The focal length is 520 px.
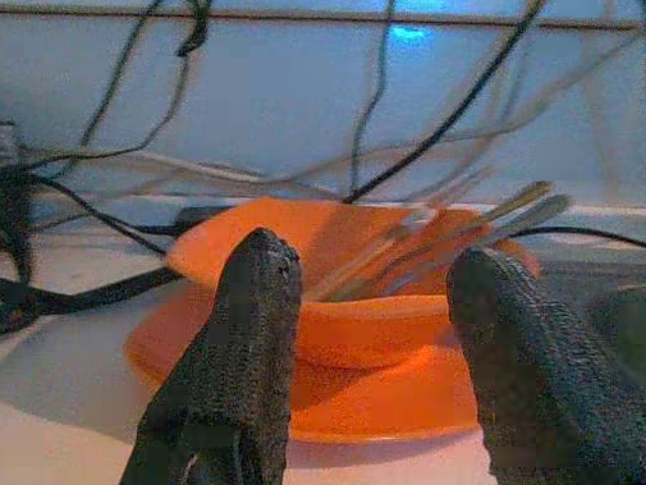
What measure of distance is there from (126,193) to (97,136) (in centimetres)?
5.8

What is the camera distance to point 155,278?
14.63 inches

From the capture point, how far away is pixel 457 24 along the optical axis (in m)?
0.439

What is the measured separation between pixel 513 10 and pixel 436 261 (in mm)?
250

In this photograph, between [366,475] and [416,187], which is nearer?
[366,475]

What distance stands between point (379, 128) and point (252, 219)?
174 millimetres

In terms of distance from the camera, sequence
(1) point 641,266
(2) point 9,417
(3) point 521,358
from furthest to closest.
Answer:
(1) point 641,266
(2) point 9,417
(3) point 521,358

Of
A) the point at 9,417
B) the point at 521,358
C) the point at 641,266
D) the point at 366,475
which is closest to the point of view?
the point at 521,358

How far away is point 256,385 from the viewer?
65 millimetres

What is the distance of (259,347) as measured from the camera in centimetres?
7.0

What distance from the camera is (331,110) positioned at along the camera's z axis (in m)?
0.465

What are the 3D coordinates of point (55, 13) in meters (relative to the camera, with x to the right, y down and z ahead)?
(-0.233, -0.200, 0.456)

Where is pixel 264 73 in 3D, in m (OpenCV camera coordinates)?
(-0.052, -0.149, 0.459)

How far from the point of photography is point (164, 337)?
0.279 meters

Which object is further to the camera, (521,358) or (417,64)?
(417,64)

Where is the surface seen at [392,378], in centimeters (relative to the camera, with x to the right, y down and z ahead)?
(3.5, 6.9, 26.0)

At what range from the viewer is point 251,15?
444mm

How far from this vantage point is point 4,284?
13.36 inches

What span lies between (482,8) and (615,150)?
0.599 feet

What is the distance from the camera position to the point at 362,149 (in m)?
0.472

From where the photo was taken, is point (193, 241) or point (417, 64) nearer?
point (193, 241)

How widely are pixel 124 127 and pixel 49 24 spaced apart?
0.350 ft

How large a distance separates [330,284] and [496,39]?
0.914 ft
